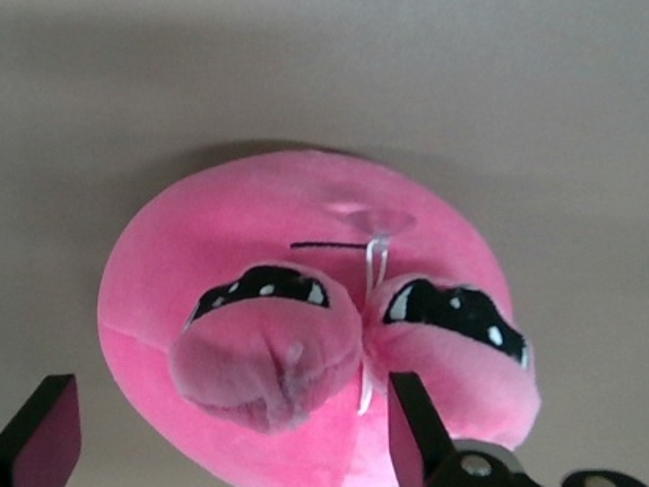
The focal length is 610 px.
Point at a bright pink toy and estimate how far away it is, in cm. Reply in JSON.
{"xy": [285, 278], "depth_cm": 20.9}
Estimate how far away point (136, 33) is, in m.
0.309
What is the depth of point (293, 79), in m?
0.315
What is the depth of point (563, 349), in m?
0.357
